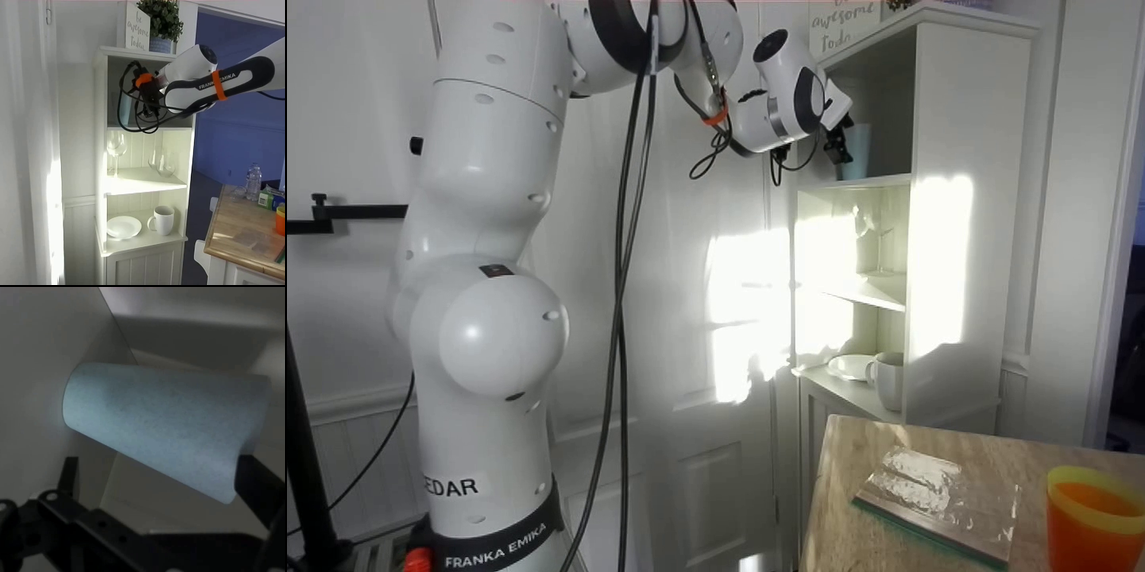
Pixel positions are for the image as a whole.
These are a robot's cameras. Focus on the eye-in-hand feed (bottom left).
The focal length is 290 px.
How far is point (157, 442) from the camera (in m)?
0.185
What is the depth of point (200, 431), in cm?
17.0
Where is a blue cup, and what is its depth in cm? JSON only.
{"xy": [165, 426], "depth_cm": 18.0}
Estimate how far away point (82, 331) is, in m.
0.213
